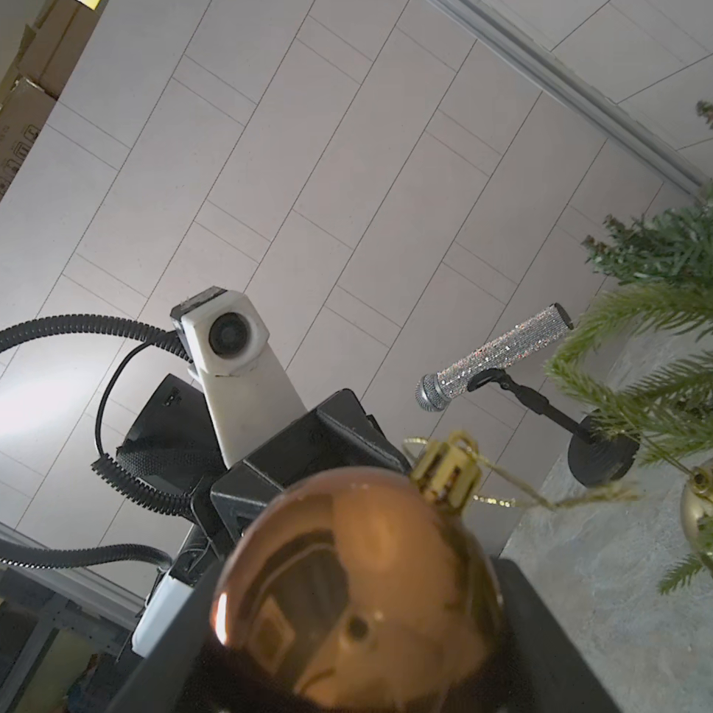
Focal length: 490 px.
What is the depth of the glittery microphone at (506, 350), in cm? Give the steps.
True span: about 22.7 cm
Endpoints: (418, 401), (568, 316)
Span in the image = sqrt((568 - 418)^2 + (401 - 316)^2) = 172 px
Depth = focal length * true span / span in the image = 490 * 22.7 / 172 = 64.7 cm
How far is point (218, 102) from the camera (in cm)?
76.1
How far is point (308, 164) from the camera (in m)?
0.781
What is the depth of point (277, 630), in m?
0.070
